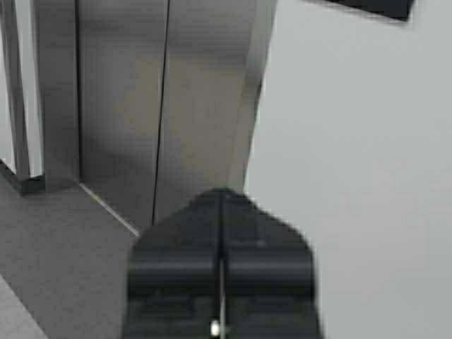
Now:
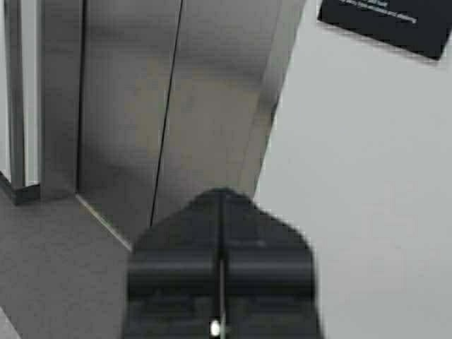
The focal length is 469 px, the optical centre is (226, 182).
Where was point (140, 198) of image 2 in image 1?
[141, 184]
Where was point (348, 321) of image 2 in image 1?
[338, 281]
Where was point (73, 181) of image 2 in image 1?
[76, 172]
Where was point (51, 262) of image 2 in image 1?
[60, 249]
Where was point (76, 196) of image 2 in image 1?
[80, 185]
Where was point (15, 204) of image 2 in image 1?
[21, 194]
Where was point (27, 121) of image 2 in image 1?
[29, 115]
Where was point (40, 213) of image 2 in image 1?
[46, 204]
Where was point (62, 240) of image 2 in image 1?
[69, 228]
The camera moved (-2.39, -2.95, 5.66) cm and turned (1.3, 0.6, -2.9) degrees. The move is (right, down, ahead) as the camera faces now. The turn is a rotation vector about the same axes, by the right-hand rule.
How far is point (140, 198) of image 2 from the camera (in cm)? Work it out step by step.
Match in image 1: (141, 184)
Lens distortion: small
Corrected for the turn = (141, 184) rotated by (-1.3, -0.6, 2.9) degrees = (136, 190)
Shift in y = 190 - 198 = -8 px, too small to triangulate
Depth ~ 175.0 cm
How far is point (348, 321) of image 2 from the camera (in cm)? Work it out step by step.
Match in image 1: (338, 281)
Lens distortion: small
Corrected for the turn = (338, 281) rotated by (-1.3, -0.6, 2.9) degrees = (328, 297)
Shift in y = 297 - 321 = -24 px
Pixels from centre = 297 - 182 = 115 px
Depth = (focal length * move down - pixels from centre * move ahead) / shift = (469 * (-2.95) - 115 * 5.66) / (-24) = (-1383.55 - 650.9) / (-24) = -2034.45 / (-24) = 84.8 cm
